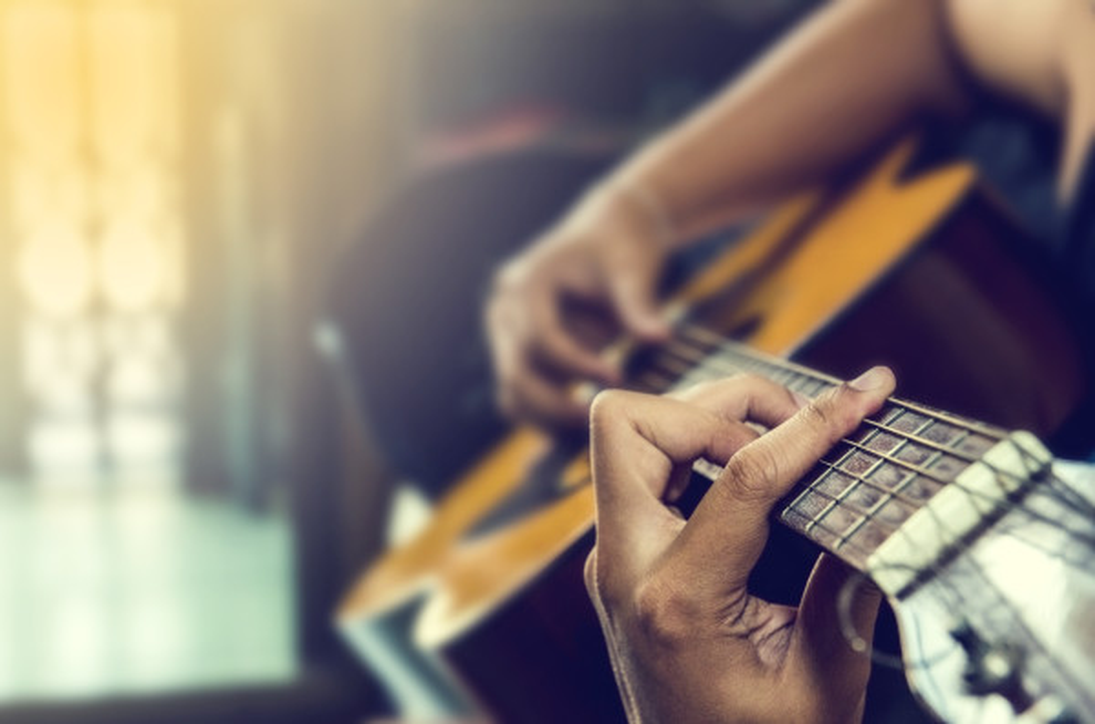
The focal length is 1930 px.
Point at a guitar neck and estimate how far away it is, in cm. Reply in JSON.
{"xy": [875, 464], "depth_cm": 77.8}
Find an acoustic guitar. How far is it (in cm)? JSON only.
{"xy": [833, 320], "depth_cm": 116.5}
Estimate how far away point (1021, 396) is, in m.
1.158
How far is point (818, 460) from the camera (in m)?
0.800
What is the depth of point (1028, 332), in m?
1.196
